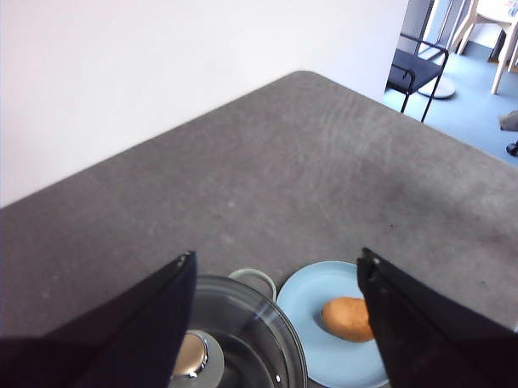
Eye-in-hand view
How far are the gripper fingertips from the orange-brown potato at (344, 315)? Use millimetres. My estimate: 447 millimetres.
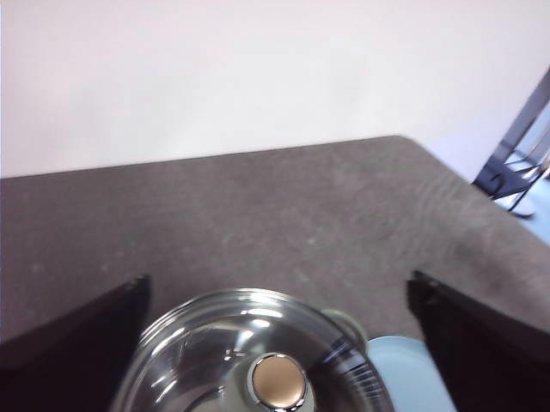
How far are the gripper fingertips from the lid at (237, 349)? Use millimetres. My estimate: 295 millimetres.
